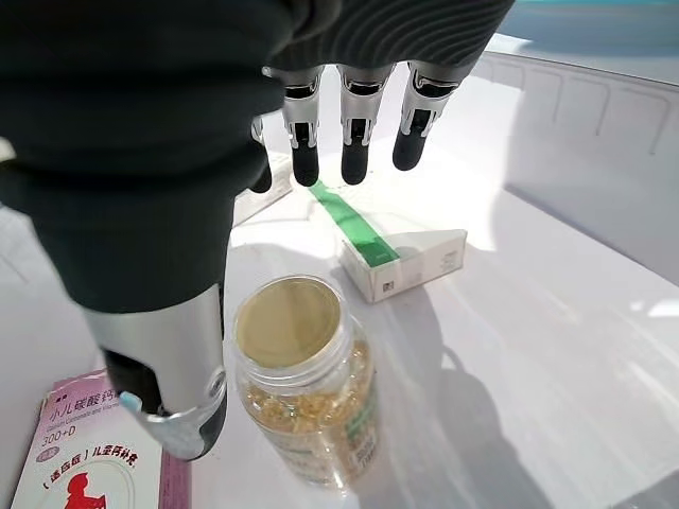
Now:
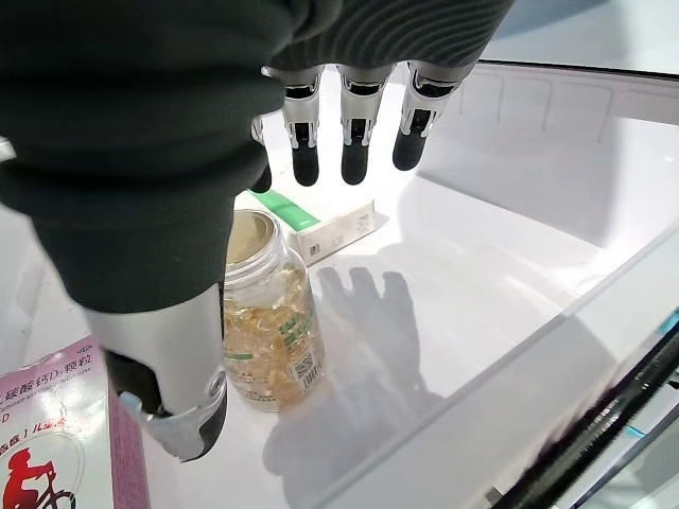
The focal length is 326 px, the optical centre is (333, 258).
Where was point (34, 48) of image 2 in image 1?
on the gripper
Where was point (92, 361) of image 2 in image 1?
hidden
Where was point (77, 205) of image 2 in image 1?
on the gripper
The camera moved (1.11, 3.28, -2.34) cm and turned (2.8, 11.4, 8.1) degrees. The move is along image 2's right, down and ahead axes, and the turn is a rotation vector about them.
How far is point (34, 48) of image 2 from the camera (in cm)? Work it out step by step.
In image 1: it moves with the camera, so can't triangulate
Depth by eye ~ 3.9 cm
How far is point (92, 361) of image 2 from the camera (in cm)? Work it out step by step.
In image 1: hidden, so can't triangulate
Depth by eye ~ 16.4 cm
